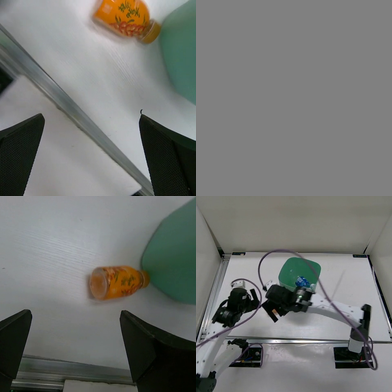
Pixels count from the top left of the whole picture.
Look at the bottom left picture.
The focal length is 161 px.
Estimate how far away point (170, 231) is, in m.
0.30
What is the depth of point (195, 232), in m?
0.23
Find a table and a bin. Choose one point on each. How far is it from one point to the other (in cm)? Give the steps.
Table: pixel (34, 249), depth ≈ 30.9 cm
Bin: pixel (184, 261), depth ≈ 24.5 cm
Difference in the image plane ≈ 25.0 cm
Depth difference = 30.9 - 24.5 = 6.4 cm
Straight-line distance = √(difference in the image plane² + depth difference²) = √(25.0² + 6.4²) = 25.8 cm
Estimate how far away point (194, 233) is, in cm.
23.1
